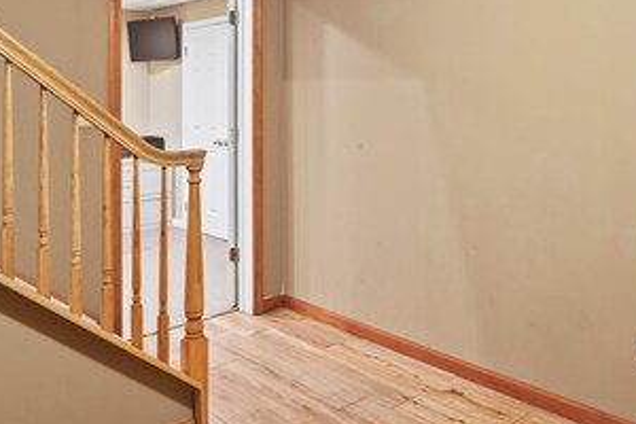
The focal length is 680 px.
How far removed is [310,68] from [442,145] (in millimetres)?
1213

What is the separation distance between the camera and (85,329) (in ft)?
8.79

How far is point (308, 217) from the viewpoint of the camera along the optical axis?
444 centimetres

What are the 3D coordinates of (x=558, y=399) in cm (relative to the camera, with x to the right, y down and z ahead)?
(107, 84, 292)

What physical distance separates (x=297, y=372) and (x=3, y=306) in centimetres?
152

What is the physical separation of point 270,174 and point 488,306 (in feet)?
6.02

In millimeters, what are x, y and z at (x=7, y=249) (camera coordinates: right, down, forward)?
(-1005, 122, 2562)

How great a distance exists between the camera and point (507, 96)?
3032 millimetres

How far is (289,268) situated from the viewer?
4.65 meters

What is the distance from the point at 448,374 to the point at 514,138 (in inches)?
50.3

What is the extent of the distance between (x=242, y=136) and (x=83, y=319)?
6.84ft

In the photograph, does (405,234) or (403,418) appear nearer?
(403,418)

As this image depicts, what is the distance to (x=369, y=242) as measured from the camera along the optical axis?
3952 millimetres

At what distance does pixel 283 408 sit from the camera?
3.24 meters

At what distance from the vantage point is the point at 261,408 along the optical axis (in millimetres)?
3256

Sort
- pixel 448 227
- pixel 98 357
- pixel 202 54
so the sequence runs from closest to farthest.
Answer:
pixel 98 357 → pixel 448 227 → pixel 202 54

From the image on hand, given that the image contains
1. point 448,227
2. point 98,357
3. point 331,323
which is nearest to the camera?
point 98,357

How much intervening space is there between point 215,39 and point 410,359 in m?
4.09

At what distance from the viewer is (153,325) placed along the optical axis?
4.48m

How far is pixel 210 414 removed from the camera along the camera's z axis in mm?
3229

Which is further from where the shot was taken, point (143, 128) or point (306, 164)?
point (143, 128)

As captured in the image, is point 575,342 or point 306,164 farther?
point 306,164

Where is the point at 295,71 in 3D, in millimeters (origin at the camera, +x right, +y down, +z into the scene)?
(-117, -884, 4397)
